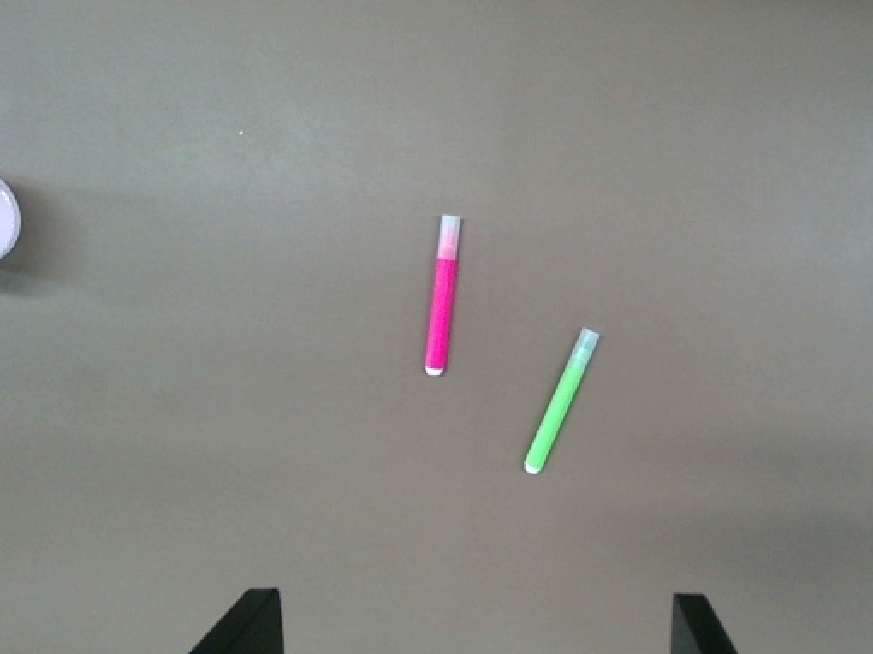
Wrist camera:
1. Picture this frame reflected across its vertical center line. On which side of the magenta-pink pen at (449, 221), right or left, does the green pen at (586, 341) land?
left
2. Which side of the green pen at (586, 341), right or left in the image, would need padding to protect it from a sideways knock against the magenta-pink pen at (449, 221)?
left
